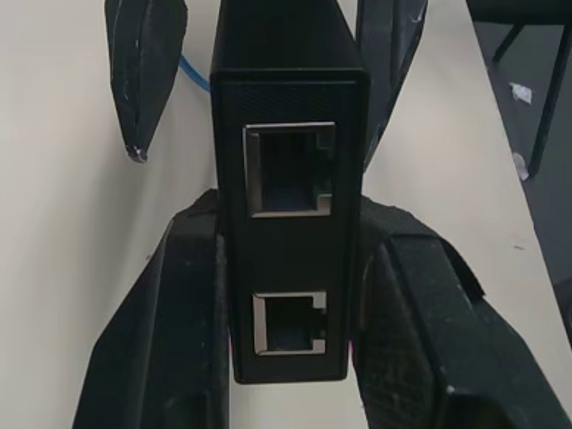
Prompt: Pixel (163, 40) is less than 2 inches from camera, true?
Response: No.

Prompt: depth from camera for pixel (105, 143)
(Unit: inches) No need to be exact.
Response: 10 inches.

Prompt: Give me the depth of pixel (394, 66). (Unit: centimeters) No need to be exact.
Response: 12 centimeters.

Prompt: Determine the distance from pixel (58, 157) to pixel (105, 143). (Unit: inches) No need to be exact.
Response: 1 inch.

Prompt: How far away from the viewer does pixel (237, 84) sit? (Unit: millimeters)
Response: 76 millimeters.

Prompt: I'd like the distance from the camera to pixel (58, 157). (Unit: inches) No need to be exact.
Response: 10 inches.

